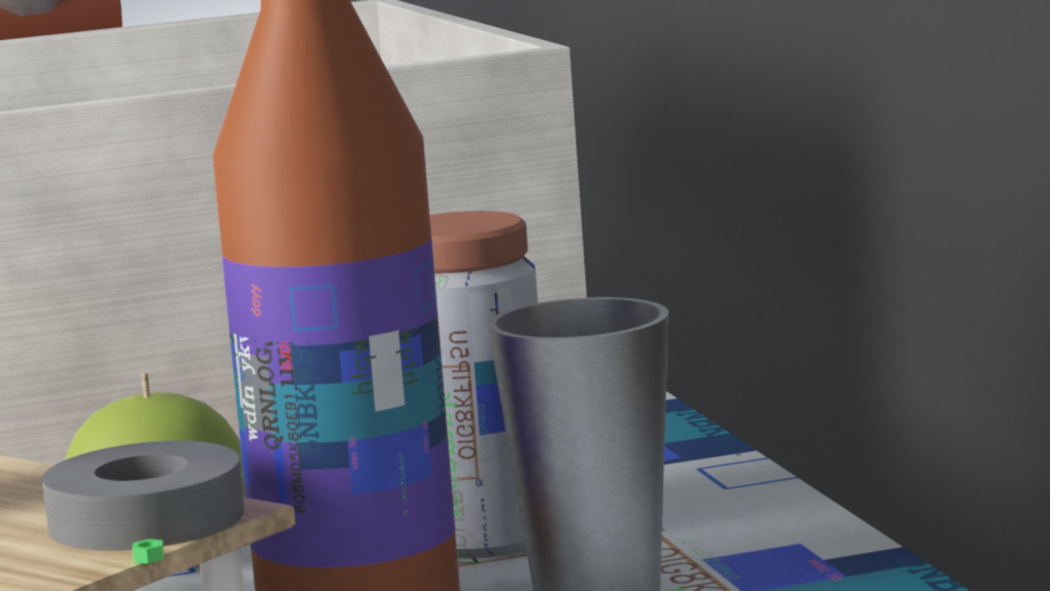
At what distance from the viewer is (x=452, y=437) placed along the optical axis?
1107 millimetres

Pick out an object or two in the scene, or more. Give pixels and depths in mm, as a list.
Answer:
- nut (148,551): 912 mm

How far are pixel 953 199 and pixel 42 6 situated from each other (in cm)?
61.1

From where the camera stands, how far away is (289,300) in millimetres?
974

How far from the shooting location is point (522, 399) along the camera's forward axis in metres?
1.016

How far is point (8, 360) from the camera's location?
1.273 m

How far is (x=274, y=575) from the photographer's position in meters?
1.006

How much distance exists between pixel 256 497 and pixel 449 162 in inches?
13.98

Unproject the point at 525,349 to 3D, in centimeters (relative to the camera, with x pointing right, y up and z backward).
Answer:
(0.0, -1.9, -100.8)

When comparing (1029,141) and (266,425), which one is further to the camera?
(1029,141)

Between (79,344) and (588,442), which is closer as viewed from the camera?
(588,442)

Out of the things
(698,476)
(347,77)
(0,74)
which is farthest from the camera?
(0,74)

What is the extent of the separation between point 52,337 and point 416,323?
13.31 inches

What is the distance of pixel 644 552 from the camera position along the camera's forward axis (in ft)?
3.389

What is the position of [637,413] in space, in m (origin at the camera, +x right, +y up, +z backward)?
(0.041, -0.043, -1.015)

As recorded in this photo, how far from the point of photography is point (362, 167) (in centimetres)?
96.6

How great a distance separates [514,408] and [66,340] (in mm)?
332

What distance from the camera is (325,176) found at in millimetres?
963
